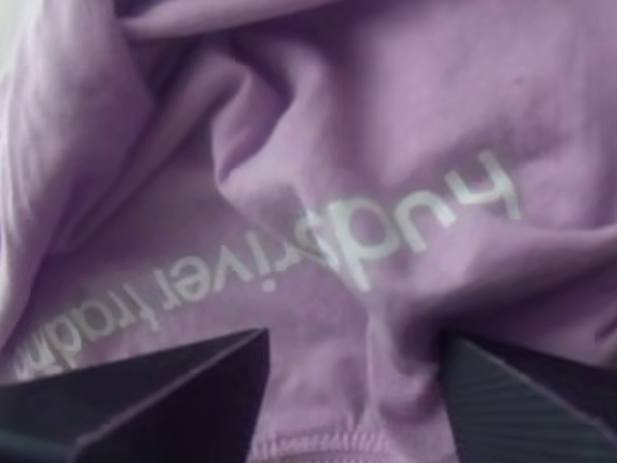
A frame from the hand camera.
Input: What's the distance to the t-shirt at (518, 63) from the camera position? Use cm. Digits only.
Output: 9.7
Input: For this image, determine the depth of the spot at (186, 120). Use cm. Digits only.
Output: 13.3
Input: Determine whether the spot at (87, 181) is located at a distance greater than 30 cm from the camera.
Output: no
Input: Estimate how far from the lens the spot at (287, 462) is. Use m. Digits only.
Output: 0.136
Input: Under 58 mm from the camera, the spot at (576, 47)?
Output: no
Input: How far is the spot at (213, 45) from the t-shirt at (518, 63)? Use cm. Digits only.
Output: 7.0
